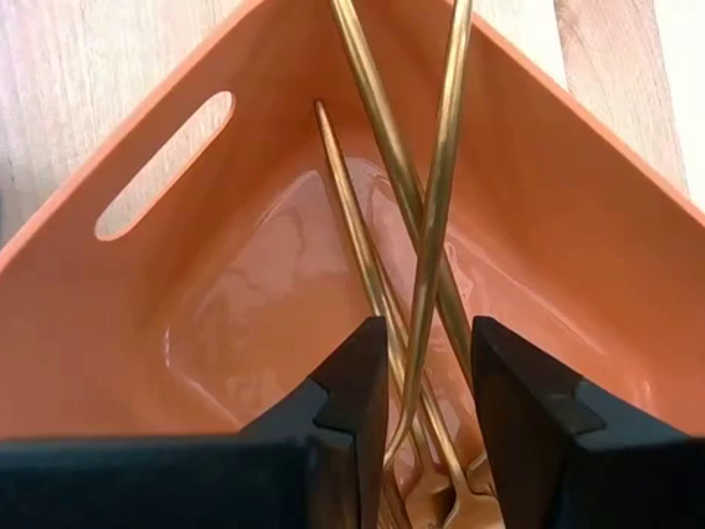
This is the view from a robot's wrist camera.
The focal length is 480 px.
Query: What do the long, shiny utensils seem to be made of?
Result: Gold-coloured metal
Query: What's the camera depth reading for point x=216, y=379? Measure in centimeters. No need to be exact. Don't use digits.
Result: Eighteen centimetres
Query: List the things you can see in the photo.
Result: There are gold-coloured utensils, an orange bin, black gripper fingers and a light wood-grain surface.
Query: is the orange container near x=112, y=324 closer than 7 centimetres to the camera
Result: No
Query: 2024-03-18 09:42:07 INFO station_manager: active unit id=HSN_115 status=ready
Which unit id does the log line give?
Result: The unit id in the log line is HSN_115.
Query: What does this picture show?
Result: A black two-fingered gripper is positioned over an orange bin holding several long gold-coloured utensils.
